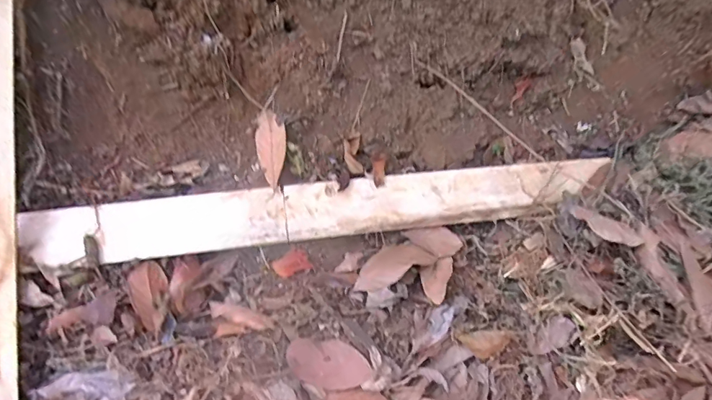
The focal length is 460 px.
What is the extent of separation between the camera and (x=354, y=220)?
78.6 centimetres

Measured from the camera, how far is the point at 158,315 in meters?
0.743

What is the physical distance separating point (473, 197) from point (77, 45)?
691mm

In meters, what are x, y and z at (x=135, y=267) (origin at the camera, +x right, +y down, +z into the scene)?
(-0.351, 0.108, 0.746)

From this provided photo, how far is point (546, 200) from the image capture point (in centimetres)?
82.4

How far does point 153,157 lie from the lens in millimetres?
787

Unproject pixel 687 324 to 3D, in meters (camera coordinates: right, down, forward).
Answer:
(0.510, 0.192, 0.708)

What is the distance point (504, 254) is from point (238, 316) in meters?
0.462

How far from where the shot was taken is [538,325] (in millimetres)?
752

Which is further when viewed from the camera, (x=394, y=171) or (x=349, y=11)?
(x=394, y=171)

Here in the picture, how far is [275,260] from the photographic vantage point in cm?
78.9

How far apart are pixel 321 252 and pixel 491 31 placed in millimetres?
478

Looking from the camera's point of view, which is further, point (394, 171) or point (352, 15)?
point (394, 171)

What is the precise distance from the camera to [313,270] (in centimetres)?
79.1

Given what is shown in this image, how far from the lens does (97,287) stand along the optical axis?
73.9cm

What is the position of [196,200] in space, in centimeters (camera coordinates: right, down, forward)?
(-26.4, 0.0, 77.0)

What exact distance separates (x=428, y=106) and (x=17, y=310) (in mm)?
733

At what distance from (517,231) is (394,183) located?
231 millimetres

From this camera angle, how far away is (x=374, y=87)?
30.97 inches

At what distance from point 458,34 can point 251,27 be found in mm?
341
